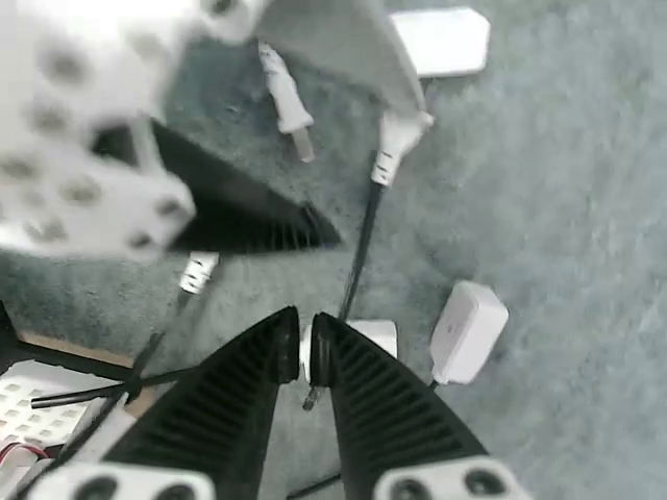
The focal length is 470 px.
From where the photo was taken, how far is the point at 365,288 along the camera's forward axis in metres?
0.25

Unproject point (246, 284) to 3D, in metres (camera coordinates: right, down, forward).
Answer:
(-0.051, 0.018, 0.245)

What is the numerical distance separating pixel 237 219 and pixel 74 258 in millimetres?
153

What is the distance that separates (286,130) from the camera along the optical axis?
20.2cm

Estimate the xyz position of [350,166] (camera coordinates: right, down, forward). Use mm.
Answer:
(4, -42, 231)

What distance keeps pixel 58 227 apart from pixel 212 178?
0.121 ft

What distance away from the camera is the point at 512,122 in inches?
9.24

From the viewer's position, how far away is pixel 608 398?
0.30 m

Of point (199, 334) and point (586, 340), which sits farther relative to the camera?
point (586, 340)

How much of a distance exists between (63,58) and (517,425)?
12.24 inches

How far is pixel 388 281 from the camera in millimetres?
254

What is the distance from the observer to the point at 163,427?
8.1 cm

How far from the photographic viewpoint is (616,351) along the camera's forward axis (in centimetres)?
29.1

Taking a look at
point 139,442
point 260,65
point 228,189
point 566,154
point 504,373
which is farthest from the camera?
point 504,373

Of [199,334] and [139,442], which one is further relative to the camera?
[199,334]

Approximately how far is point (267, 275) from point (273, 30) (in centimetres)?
16.7

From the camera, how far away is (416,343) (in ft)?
0.88
